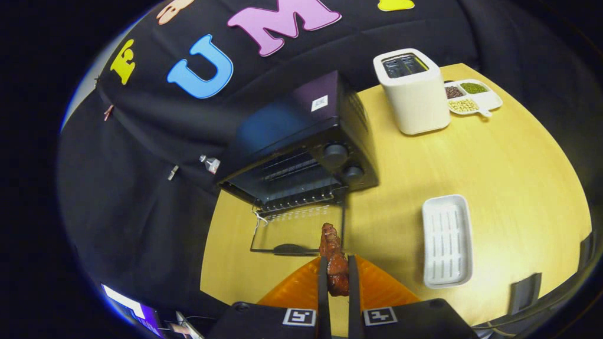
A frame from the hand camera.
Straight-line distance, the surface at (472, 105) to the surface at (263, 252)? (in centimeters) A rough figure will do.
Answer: ~64 cm
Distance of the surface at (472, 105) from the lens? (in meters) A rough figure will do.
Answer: ~0.29 m
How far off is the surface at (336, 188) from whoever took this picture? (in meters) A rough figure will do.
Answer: ~0.38 m
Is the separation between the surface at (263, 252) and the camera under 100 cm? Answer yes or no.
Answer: yes
